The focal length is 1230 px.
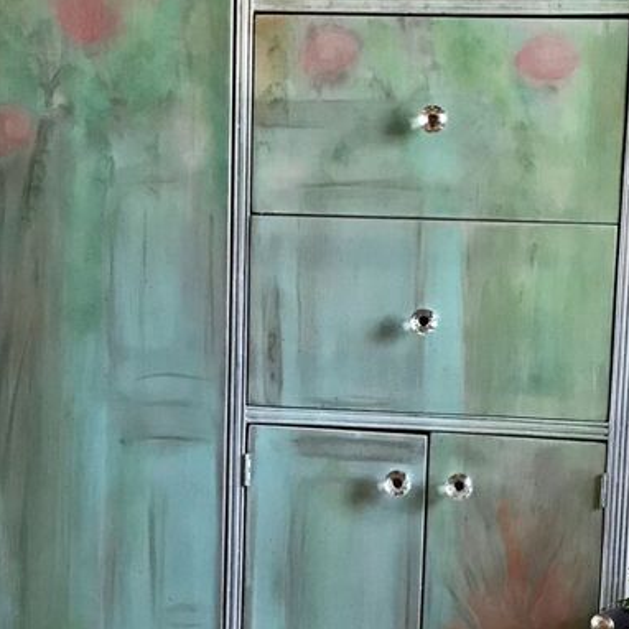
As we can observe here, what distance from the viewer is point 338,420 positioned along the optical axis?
1716 mm

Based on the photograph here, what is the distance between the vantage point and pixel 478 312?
1.69 metres

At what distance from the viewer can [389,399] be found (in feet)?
5.60

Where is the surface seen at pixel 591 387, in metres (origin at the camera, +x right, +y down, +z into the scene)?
(0.38, 0.10, 1.68)

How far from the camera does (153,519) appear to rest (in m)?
1.76

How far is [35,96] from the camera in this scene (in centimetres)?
173

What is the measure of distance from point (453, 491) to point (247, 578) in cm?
32

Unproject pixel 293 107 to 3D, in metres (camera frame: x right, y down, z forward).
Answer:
(-0.03, -0.28, 1.69)

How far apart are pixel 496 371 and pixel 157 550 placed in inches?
21.6

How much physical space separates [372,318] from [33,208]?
50 centimetres

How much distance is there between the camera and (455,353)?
169cm

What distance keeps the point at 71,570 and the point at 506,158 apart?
2.79 feet

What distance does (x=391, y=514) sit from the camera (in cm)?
172

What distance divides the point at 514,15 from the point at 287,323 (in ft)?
1.68

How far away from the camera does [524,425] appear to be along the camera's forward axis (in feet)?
5.54

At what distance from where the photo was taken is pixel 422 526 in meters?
1.71

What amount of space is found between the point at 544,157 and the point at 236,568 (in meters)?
0.72

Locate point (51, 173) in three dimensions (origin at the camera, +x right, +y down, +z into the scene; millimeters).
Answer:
(-368, -197, 1736)
